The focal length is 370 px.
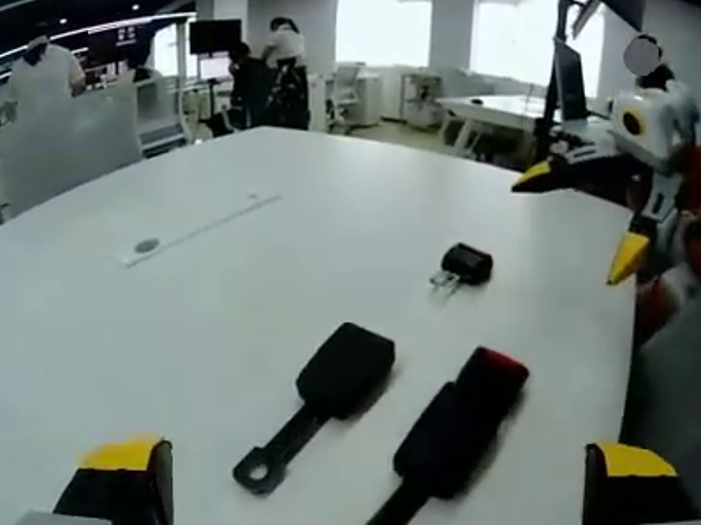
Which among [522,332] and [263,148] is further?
[263,148]

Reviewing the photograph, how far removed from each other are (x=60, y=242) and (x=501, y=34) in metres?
4.571

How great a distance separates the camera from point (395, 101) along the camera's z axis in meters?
4.469

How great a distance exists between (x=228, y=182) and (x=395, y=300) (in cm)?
45.3

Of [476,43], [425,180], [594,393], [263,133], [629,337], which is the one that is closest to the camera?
[594,393]

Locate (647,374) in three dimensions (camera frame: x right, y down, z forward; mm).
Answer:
(271, 104, 252)

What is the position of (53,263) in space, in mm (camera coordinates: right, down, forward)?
(-438, 2, 422)

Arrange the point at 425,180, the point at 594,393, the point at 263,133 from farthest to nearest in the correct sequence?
the point at 263,133 → the point at 425,180 → the point at 594,393

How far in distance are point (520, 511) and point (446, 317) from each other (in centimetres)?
19.9

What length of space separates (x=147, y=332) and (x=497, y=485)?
33.4cm

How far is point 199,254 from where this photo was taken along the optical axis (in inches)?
17.59

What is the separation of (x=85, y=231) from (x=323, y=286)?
1.425ft

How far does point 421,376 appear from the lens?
291 millimetres

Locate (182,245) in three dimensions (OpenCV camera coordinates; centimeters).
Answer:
(-22.6, -2.2, 46.5)

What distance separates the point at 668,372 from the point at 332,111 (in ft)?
14.647

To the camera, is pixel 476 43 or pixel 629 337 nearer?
pixel 629 337

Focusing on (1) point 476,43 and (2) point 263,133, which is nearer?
(2) point 263,133

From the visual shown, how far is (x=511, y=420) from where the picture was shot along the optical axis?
0.249 m

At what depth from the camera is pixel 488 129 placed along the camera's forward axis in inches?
84.86

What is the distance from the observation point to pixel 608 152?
0.290m

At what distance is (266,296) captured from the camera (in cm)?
38.0

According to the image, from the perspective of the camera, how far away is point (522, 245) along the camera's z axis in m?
0.472

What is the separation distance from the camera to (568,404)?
0.254 metres
